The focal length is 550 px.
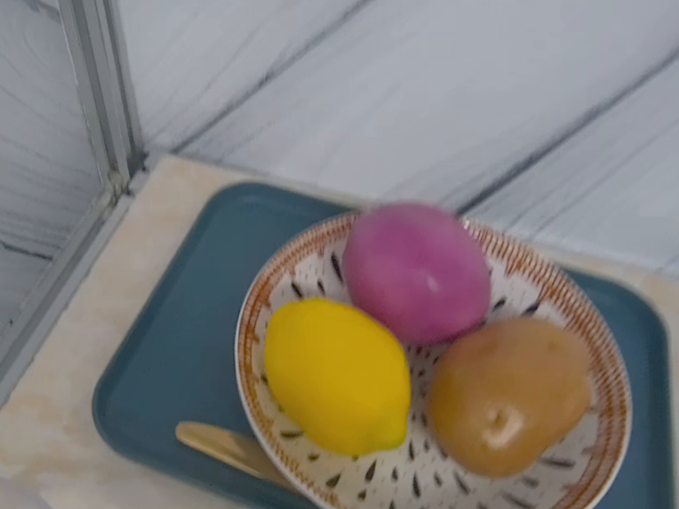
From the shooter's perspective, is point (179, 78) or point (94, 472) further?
point (179, 78)

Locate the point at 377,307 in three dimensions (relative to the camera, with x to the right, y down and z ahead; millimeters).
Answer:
(18, 27, 294)

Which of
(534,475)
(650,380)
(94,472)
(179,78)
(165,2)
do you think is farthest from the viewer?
(179,78)

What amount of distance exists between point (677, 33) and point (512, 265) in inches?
5.30

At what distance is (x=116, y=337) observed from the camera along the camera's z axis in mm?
317

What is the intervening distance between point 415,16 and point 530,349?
0.662 feet

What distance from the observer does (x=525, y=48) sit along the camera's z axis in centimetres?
36.8

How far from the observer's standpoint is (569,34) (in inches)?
14.05

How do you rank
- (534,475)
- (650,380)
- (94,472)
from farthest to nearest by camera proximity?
(650,380) > (534,475) > (94,472)

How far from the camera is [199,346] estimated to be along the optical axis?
1.057 feet

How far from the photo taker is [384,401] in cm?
25.6

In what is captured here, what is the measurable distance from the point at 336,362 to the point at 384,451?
0.205 feet

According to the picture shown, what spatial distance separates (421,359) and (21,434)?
0.229m

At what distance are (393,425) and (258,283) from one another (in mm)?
111

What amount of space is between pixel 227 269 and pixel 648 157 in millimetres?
266

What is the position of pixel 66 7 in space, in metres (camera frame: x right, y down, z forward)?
(-0.179, -0.149, 0.355)

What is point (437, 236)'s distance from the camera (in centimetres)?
30.0

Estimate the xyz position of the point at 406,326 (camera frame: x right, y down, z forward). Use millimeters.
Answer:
(32, 37, 295)

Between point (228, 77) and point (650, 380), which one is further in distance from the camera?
point (228, 77)

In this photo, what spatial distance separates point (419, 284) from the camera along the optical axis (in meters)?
0.287

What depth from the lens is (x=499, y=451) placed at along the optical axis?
256mm

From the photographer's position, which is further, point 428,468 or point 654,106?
point 654,106

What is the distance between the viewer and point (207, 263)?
0.368 metres
